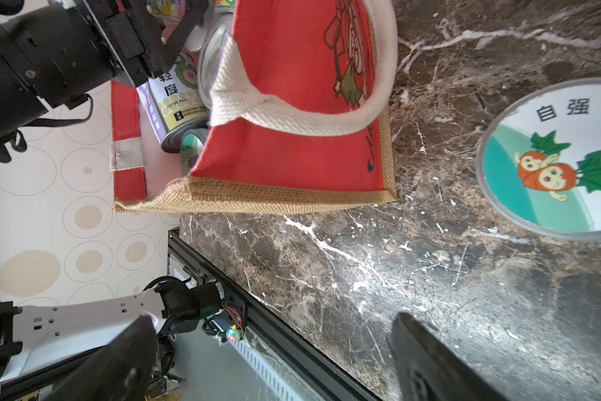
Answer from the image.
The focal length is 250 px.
1. If this photo were rotated 180 degrees, which side would the cartoon-sticker lid be on, left or right?
left
2. Suppose the photo fades out column by column, beginning on the left. Is the cartoon-sticker lid gone before the middle of the picture?
no
